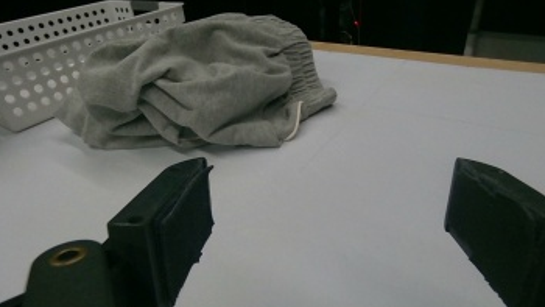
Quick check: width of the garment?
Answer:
0.118 m
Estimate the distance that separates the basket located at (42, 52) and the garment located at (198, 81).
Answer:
0.233 m
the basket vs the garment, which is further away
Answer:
The basket
